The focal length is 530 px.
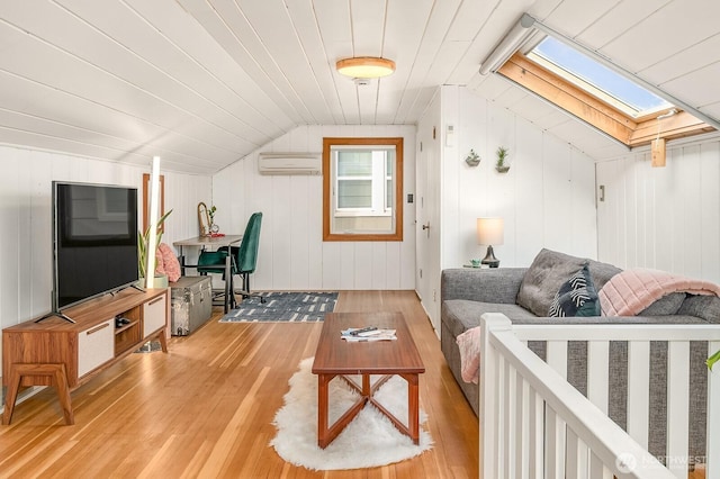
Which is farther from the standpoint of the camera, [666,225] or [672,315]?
[666,225]

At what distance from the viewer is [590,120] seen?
387cm

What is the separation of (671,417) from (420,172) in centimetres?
498

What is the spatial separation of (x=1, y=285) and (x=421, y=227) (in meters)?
4.36

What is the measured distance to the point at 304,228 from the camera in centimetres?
716

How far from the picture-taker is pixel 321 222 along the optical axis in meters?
7.16

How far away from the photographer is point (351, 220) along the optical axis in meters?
7.38

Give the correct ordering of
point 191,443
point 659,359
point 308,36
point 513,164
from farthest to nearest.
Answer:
point 513,164 > point 308,36 > point 191,443 > point 659,359

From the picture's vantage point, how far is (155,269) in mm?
4664

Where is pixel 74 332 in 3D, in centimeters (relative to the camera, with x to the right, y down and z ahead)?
(-152, 49, 283)

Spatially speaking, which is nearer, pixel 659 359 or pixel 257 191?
pixel 659 359

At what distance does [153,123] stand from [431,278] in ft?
9.58

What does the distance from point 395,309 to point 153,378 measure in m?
3.01

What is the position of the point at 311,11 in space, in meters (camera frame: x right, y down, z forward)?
(-0.27, -1.24, 2.89)

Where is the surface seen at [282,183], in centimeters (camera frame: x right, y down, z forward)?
(-103, -75, 711)

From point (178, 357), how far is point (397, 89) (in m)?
2.98

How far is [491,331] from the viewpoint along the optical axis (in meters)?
1.58

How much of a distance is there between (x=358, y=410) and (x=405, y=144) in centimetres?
481

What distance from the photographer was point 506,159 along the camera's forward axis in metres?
4.61

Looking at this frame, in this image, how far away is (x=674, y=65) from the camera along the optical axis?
8.60 ft

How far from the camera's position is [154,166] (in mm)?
4270

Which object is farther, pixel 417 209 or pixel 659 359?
pixel 417 209

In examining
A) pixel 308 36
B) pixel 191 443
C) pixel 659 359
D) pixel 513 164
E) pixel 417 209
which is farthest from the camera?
pixel 417 209
